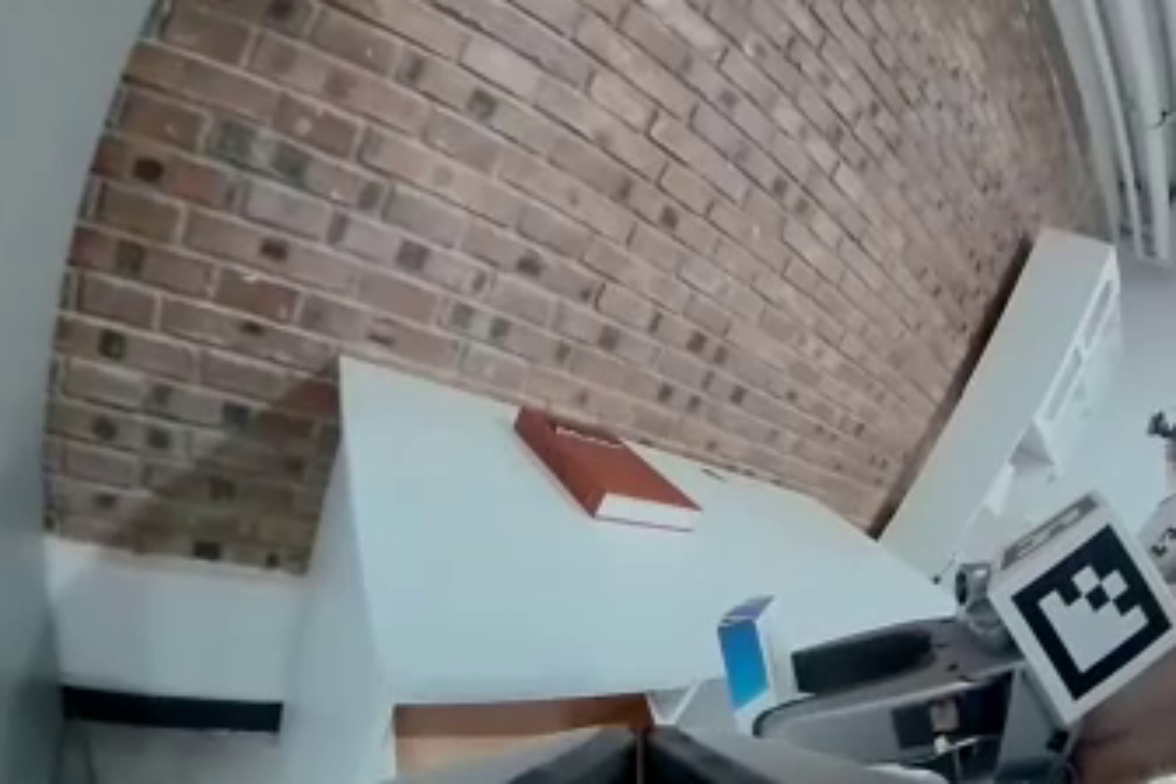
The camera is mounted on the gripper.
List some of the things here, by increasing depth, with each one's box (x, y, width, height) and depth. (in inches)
1. blue box: [718, 595, 76, 129], 9.0 in
2. red book: [514, 410, 186, 122], 25.4 in
3. white shelf cabinet: [882, 231, 238, 350], 56.2 in

